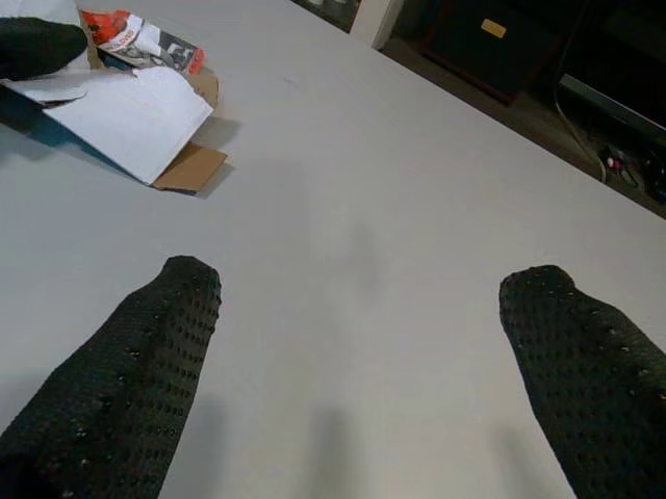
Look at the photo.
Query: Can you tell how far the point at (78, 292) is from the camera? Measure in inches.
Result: 7.1
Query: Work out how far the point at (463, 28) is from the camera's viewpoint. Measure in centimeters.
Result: 86.7
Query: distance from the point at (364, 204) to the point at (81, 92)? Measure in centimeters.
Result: 18.2
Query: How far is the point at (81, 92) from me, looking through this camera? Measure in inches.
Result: 9.1
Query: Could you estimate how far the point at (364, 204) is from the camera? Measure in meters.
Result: 0.294
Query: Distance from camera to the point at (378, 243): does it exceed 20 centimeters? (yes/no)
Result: Yes
